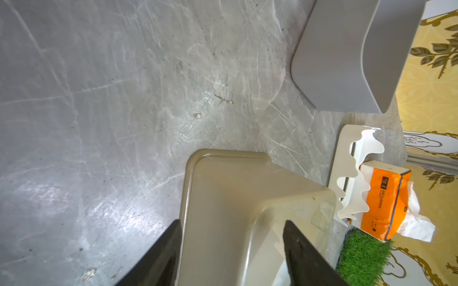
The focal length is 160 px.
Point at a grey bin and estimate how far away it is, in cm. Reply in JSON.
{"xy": [350, 58], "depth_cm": 16.0}
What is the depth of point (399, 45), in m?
0.23
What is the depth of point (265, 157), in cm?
22.8
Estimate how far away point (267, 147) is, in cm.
22.7
